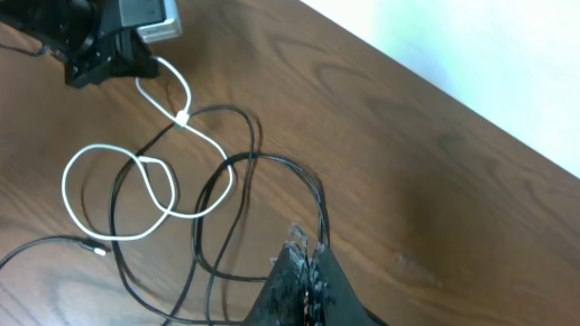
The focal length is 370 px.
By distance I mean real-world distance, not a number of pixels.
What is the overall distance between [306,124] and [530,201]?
39.2 cm

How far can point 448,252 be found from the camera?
53.9cm

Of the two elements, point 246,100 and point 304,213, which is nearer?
point 304,213

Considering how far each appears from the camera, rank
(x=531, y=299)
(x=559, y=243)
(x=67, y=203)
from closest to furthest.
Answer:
(x=67, y=203) → (x=531, y=299) → (x=559, y=243)

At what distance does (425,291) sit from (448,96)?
33.3 cm

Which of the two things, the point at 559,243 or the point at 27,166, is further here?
the point at 559,243

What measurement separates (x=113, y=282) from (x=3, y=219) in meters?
0.158

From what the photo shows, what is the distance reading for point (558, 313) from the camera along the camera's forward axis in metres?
0.536

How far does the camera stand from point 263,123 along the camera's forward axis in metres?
0.557

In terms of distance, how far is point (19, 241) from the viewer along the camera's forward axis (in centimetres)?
45.4

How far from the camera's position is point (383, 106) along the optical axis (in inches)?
23.70

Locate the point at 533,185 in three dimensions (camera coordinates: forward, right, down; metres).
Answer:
(0.602, 0.412, 0.038)

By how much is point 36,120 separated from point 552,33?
0.699 m

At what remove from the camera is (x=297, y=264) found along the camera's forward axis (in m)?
0.090

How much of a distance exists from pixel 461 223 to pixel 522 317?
0.508 feet

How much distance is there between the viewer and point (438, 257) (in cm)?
53.4

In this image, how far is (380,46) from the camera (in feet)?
2.069

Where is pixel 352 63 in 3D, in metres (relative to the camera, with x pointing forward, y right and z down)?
(0.620, 0.109, -0.173)

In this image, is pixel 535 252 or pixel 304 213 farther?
pixel 535 252

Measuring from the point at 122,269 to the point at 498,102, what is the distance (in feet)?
2.020

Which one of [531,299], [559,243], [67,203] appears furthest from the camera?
[559,243]

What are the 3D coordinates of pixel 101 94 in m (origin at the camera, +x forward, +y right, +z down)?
(0.529, -0.273, -0.099)

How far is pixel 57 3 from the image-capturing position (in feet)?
1.055
